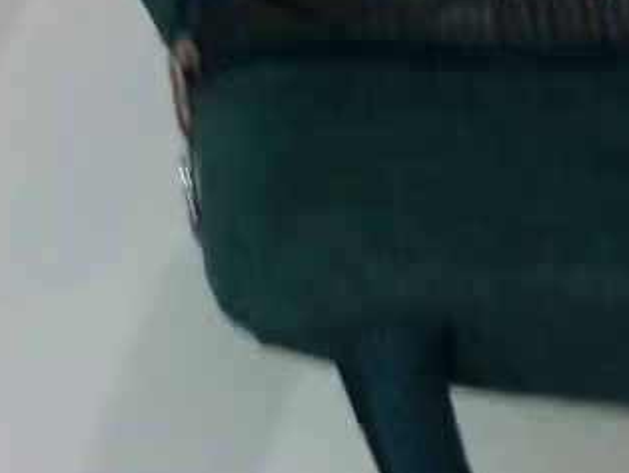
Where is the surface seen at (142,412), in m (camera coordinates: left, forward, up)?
(0.057, 0.401, -0.058)

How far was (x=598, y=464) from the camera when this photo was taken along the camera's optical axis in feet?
1.033

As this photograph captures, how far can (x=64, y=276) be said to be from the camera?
1.468ft

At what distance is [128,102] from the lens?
1.549 ft

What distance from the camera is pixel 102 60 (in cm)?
49.0

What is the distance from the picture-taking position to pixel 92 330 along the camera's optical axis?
1.407 ft

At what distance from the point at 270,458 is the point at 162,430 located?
4.5cm

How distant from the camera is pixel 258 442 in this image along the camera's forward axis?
373 millimetres

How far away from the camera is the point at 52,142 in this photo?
48.3cm

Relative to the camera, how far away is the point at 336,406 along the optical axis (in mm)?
365

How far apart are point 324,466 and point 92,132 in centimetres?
18.2

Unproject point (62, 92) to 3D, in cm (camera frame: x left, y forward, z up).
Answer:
(9.9, 49.3, 5.6)

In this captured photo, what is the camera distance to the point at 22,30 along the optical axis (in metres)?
0.523

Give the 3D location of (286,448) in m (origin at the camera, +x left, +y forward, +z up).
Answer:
(0.009, 0.367, -0.065)

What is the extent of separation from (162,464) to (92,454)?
30mm
